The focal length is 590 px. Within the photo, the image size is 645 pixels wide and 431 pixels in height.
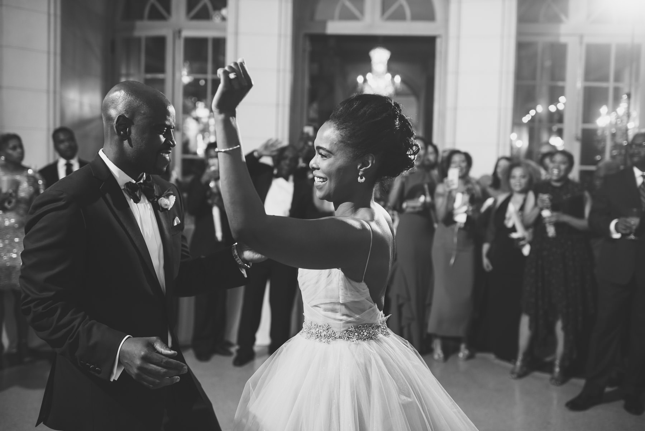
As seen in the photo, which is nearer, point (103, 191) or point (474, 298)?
point (103, 191)

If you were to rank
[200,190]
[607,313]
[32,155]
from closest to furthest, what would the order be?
[607,313]
[200,190]
[32,155]

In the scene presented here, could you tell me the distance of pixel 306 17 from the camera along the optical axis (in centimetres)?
781

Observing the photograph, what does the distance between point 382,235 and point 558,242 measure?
3603mm

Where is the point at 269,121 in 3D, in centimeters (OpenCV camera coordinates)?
(-66, -117, 725)

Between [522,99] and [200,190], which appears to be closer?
[200,190]

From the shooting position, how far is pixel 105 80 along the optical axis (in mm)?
8398

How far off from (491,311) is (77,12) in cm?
631

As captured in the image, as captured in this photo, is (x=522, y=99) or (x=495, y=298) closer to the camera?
(x=495, y=298)

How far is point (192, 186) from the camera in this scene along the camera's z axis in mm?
5504

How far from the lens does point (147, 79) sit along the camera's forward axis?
827cm

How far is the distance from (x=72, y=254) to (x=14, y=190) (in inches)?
138

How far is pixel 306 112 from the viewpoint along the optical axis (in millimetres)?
8000

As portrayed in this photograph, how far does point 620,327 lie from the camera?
4.22 metres

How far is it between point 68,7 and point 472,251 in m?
5.83

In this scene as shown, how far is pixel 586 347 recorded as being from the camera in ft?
16.3

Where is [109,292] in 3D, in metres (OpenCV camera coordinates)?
(-0.65, 0.23, 1.79)

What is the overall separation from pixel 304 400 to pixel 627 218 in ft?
11.3

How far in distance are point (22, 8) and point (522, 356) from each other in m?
6.75

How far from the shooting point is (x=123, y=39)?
835 cm

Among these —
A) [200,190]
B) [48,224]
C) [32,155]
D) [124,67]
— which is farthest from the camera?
[124,67]

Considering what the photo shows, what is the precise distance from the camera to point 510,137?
280 inches

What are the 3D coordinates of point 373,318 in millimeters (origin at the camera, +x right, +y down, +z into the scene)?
(159, 322, 1843)
